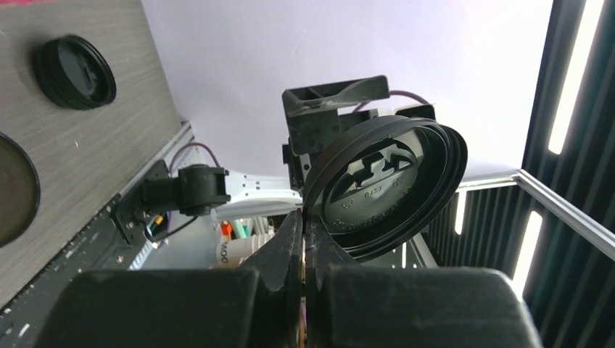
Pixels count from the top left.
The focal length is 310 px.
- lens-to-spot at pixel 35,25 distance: 0.38 m.
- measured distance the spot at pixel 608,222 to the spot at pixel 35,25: 2.78 m.
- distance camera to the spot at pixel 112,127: 0.51 m.
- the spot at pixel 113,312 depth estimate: 0.03 m.
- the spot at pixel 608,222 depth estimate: 1.96 m.
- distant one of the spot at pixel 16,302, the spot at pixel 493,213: The spot at pixel 493,213.
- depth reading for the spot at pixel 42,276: 0.35 m.
